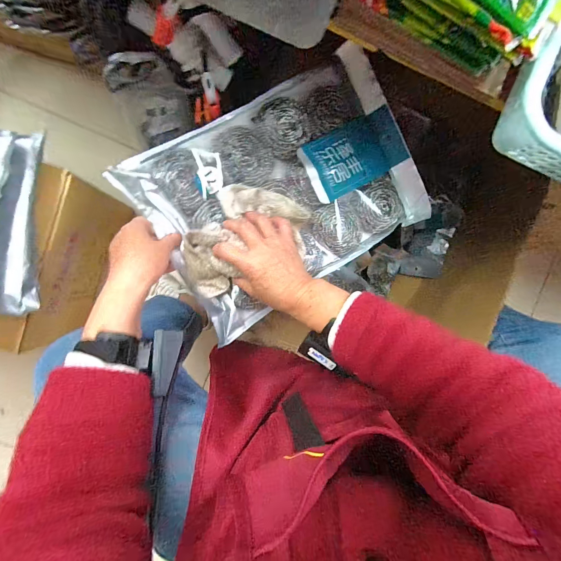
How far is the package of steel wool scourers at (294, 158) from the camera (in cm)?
43.6
